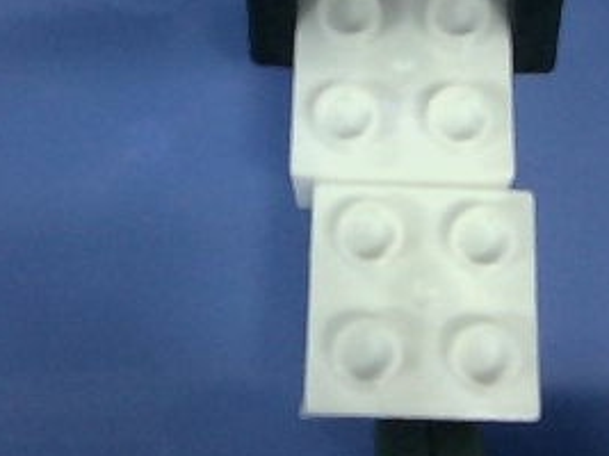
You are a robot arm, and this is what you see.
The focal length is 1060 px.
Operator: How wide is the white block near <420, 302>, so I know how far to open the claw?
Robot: Around 3.0 cm.
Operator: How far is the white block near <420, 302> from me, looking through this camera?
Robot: Around 14.3 cm.
